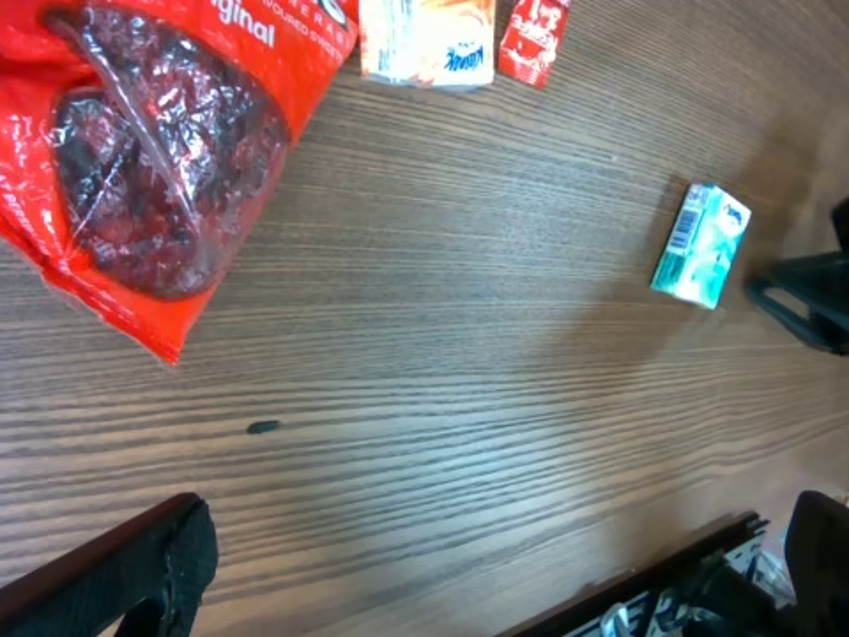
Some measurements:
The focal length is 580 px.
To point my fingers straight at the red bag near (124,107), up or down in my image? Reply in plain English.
The gripper should go up.
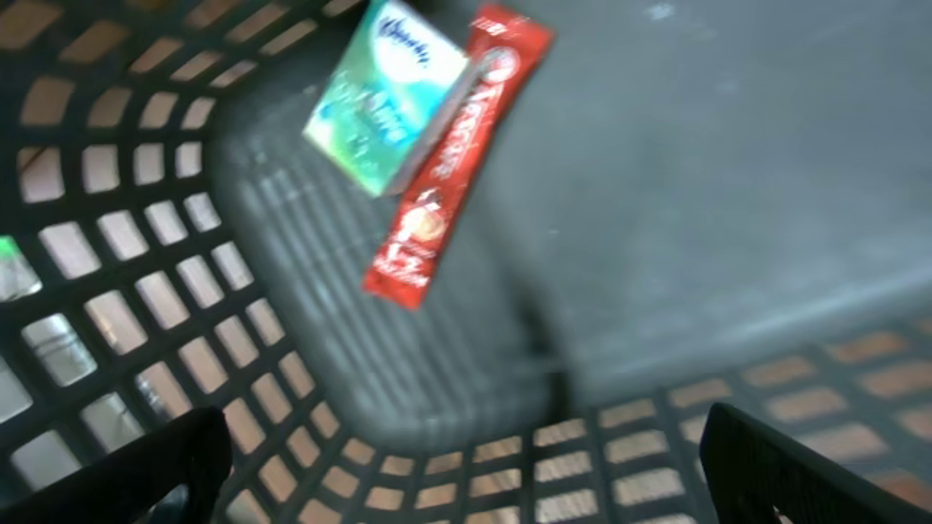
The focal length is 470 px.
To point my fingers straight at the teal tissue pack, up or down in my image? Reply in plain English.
The gripper should go up.
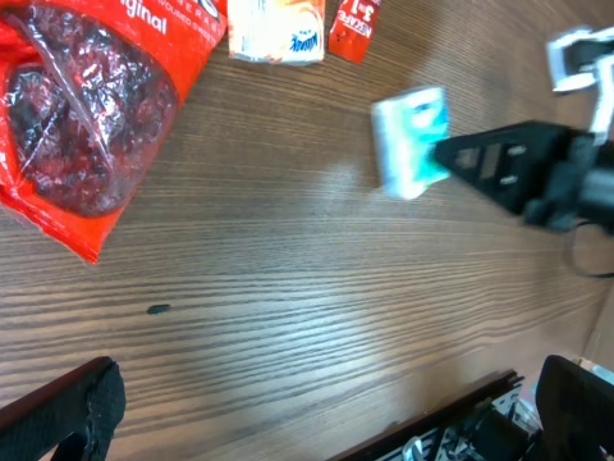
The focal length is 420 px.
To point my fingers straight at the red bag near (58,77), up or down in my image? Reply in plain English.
The gripper should go up.
